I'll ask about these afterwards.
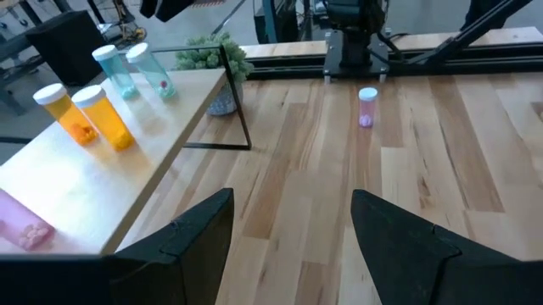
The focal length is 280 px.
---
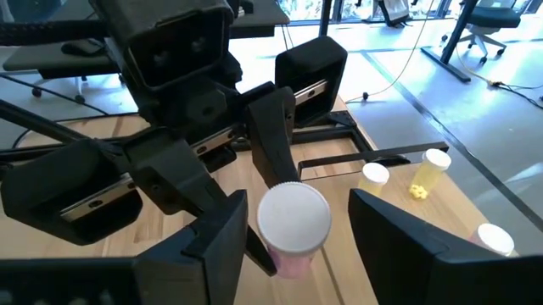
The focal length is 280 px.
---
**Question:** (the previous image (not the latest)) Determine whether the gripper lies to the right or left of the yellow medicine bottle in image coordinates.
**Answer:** right

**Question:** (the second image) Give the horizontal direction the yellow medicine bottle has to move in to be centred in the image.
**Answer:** left

